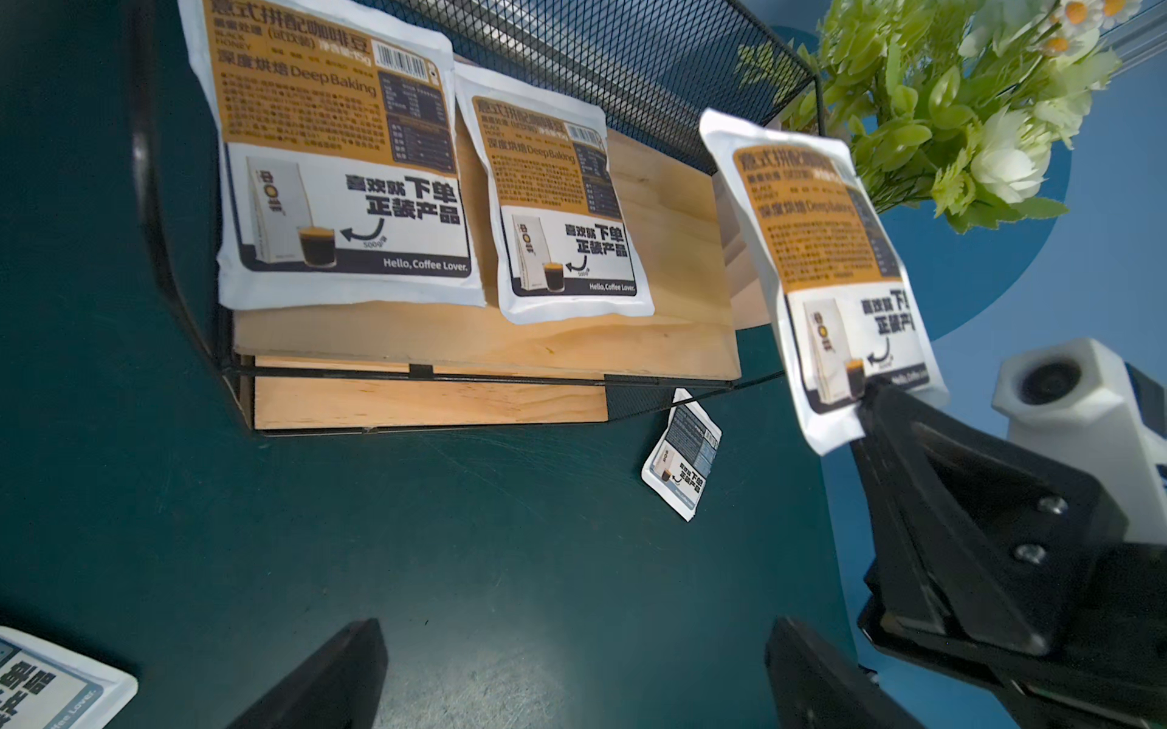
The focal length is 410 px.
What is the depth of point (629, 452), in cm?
43.5
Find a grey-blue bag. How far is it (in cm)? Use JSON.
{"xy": [682, 460], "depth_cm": 46.1}
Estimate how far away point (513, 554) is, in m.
0.347
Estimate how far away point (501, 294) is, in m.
0.184
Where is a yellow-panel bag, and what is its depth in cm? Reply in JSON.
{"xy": [827, 252], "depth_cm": 15.0}
